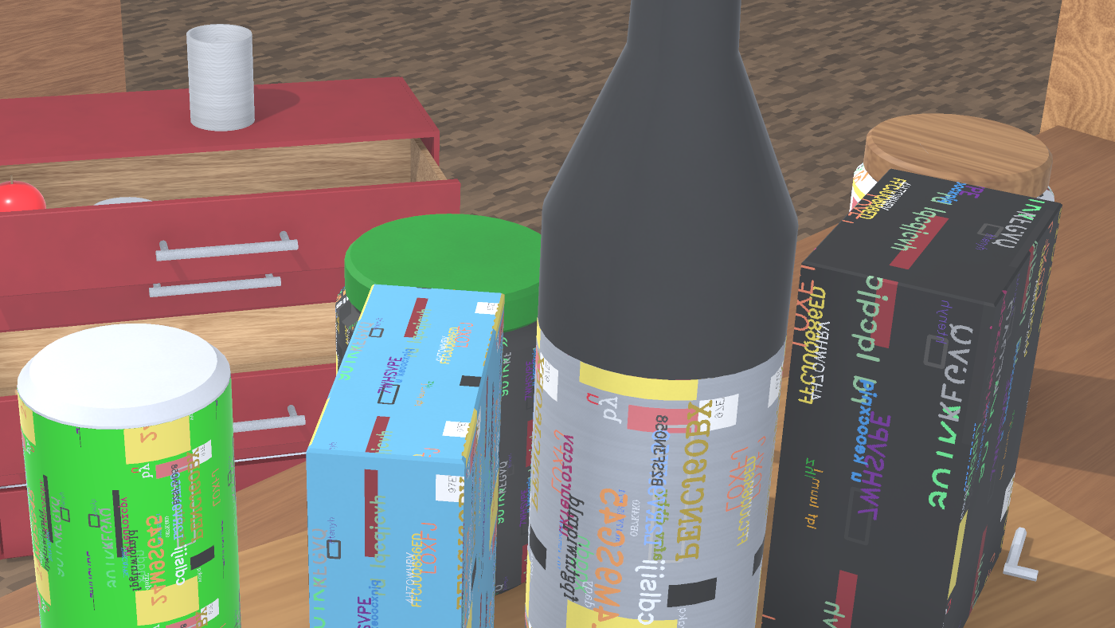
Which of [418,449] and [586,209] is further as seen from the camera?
[586,209]

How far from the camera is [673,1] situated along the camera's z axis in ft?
1.631

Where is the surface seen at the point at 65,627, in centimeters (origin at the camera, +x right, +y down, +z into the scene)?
(-15.9, 10.1, 58.6)

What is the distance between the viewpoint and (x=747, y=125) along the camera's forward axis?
513 millimetres

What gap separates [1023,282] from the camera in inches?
24.22

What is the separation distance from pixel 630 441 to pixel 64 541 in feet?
0.601

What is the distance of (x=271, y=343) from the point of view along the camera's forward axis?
2214mm

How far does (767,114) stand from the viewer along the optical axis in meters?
3.750

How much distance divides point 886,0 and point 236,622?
415.0 centimetres

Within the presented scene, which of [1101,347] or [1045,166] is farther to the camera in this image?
[1101,347]

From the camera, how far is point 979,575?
68.1 centimetres

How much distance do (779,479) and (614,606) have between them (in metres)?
0.104

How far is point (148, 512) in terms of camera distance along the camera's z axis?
1.849 feet

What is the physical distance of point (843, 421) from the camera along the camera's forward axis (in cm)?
61.6

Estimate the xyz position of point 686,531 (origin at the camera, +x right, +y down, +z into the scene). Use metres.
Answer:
(0.039, 0.065, 0.545)

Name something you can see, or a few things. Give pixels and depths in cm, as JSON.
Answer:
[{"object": "hex key", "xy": [1015, 559], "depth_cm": 71.2}]

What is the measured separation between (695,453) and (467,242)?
0.538 feet
